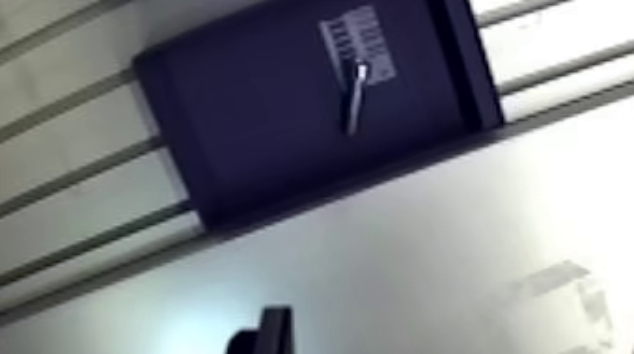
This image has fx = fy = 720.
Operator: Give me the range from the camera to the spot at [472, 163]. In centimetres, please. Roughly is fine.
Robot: 48 cm
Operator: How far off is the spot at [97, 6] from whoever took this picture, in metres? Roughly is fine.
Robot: 0.46 m
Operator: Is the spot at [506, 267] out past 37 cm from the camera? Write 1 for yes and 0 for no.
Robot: 1
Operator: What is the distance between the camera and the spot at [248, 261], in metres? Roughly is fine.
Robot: 0.50 m
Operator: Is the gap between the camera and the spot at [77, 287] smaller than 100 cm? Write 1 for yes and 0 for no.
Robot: 1
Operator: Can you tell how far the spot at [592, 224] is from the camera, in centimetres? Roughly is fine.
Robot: 50 cm
